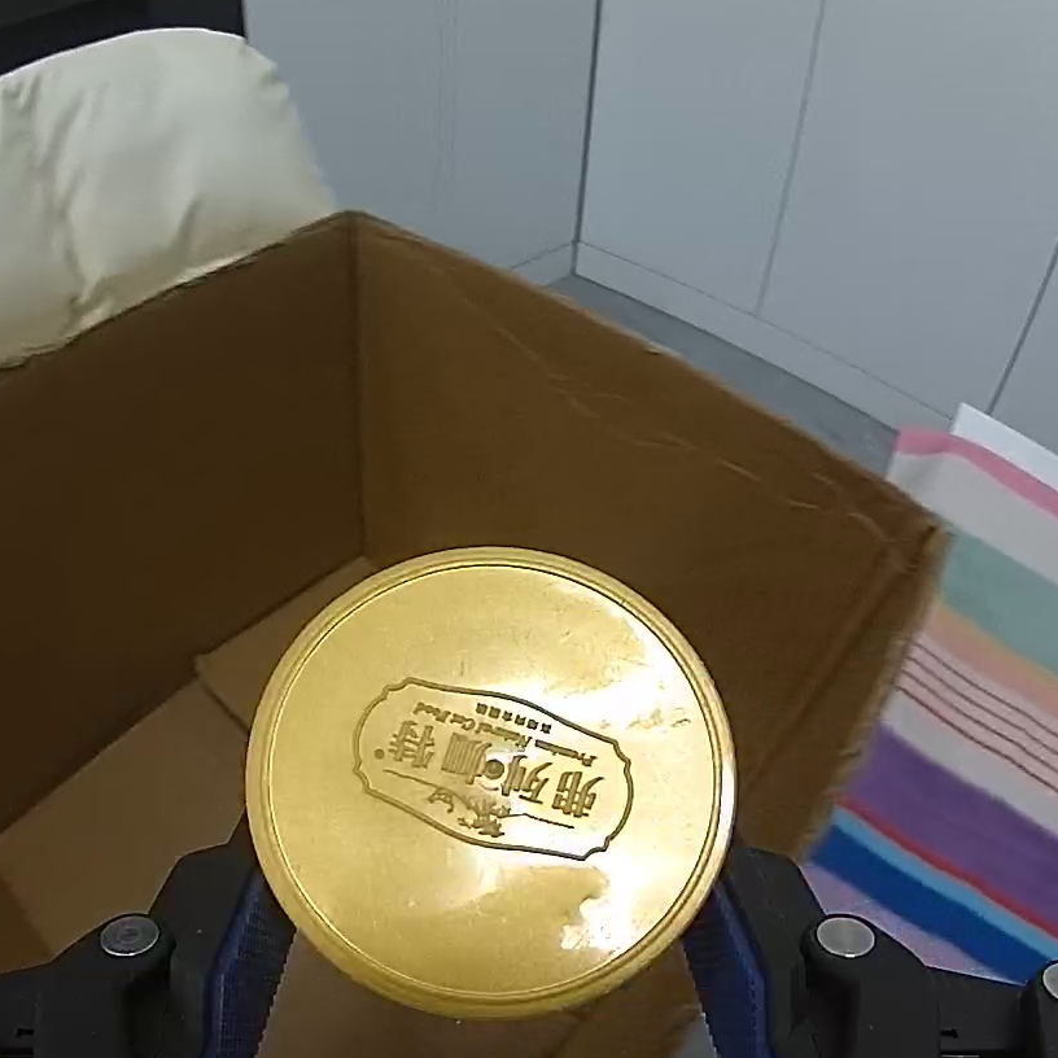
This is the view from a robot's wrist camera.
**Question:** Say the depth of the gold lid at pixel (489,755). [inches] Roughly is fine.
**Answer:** Maybe 3 in.

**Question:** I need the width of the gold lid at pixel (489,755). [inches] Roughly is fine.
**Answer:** Around 2 in across.

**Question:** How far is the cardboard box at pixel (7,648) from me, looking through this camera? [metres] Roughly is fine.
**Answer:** About 0.29 m.

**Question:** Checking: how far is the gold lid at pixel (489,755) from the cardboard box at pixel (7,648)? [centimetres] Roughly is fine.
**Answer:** Roughly 28 cm.

